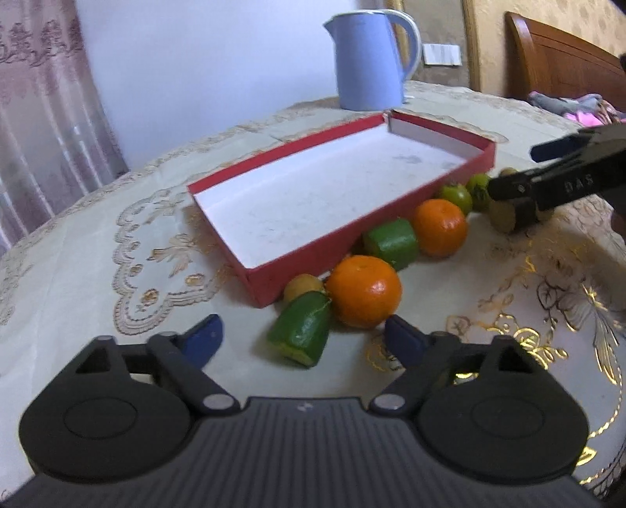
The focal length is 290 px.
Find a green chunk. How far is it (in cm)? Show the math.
Position in the image: (392, 242)
Endpoints: (383, 225), (400, 269)
Apparent span = sqrt((400 - 383)**2 + (269 - 225)**2) = 47 px
Real span ~ 3.2 cm
Depth = focal length * real span / apparent span = 290 * 3.2 / 47 = 19.7 cm
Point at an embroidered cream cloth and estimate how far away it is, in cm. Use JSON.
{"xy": [131, 263], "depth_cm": 26.3}
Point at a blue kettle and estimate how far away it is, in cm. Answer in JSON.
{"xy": [372, 76], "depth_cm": 51.8}
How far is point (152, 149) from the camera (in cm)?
110.4
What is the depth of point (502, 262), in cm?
17.8
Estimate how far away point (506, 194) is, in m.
0.18
